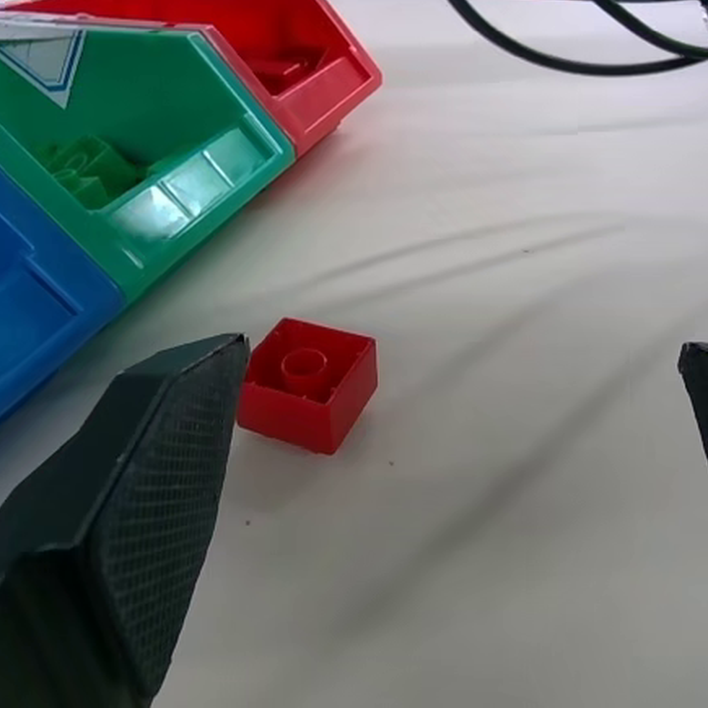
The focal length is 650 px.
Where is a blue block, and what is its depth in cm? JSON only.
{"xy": [4, 297], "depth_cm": 16.8}
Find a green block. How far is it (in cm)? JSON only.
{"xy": [163, 145], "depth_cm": 28.5}
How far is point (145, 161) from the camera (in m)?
0.29
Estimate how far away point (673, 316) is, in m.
0.23
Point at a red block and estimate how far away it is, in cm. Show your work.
Location: (311, 381)
Edges: (294, 443), (325, 327)
Size in the image = sqrt((325 - 294)^2 + (443 - 327)^2) = 120 px
True size ≈ 3.5 cm
Depth = focal length * true size / size in the image = 650 * 3.5 / 120 = 19.0 cm
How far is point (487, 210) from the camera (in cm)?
29.3
